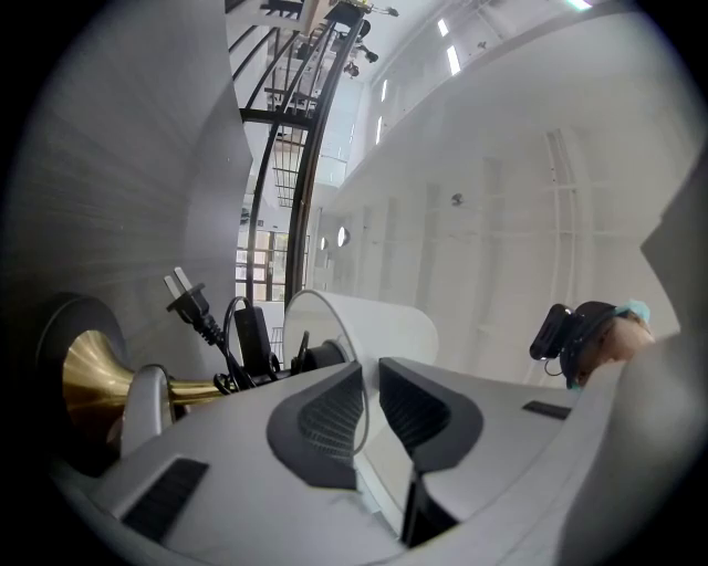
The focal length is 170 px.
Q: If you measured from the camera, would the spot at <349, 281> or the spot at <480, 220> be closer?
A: spot at <480, 220>
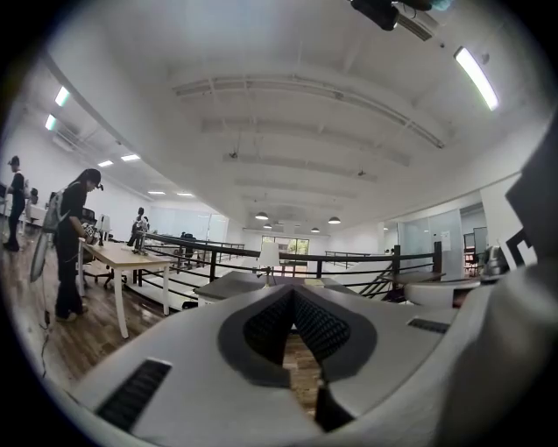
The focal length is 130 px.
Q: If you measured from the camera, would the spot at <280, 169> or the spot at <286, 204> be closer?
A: spot at <280, 169>
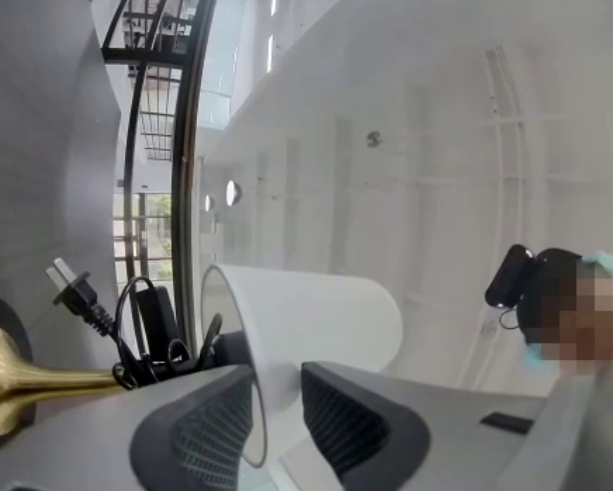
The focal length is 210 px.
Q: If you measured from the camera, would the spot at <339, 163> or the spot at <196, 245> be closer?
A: spot at <339, 163>
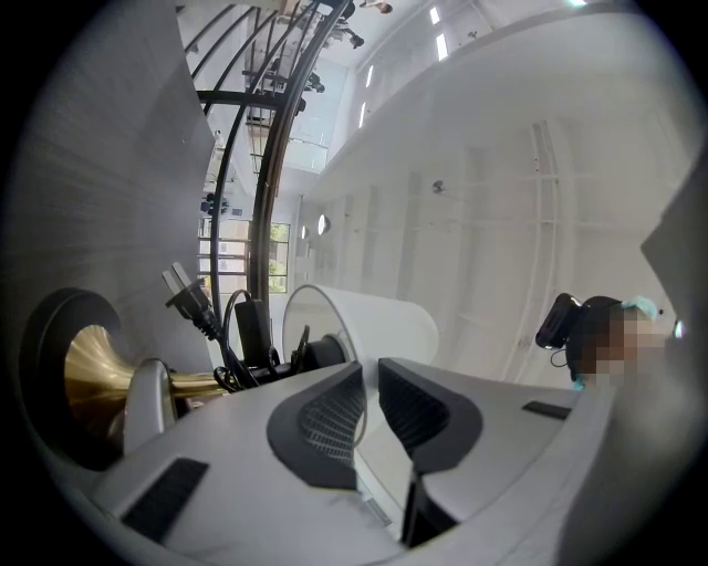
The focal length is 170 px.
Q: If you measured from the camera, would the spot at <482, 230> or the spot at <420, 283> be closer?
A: spot at <482, 230>
